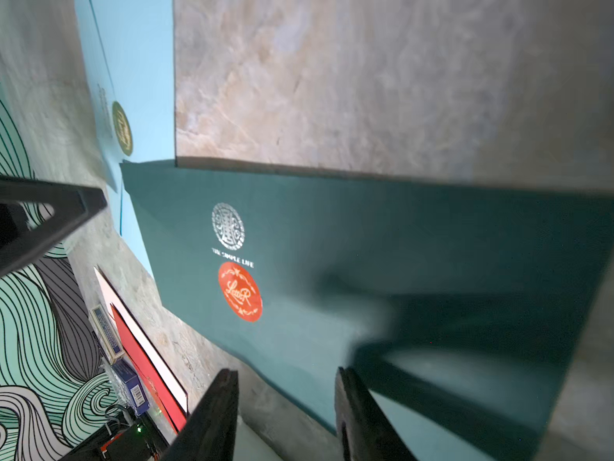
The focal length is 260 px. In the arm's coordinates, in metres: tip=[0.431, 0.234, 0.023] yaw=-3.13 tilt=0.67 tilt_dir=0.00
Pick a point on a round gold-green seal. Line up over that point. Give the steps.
Round gold-green seal: pixel (121, 125)
Where the gripper would land: (312, 345)
Gap right in the image ~ -0.147 m
Gap up in the image ~ 0.070 m
Image right, in the arm's axes = (cos(yaw), sin(yaw)) = (cos(-3.13), sin(-3.13)) = (-1.000, -0.012)
Image up, in the arm's axes = (-sin(yaw), cos(yaw)) = (0.012, -1.000)
Move = gap right * image right + gap up * image up = -0.147 * (-1.000, -0.012) + 0.070 * (0.012, -1.000) = (0.148, -0.068) m
Target = tip + move = (0.431, 0.234) + (0.148, -0.068) = (0.579, 0.166) m
Distance to move = sqrt(0.148**2 + (-0.068)**2) = 0.163 m
Lined up before the move (within 0.02 m)? 0.163 >= 0.02, so no
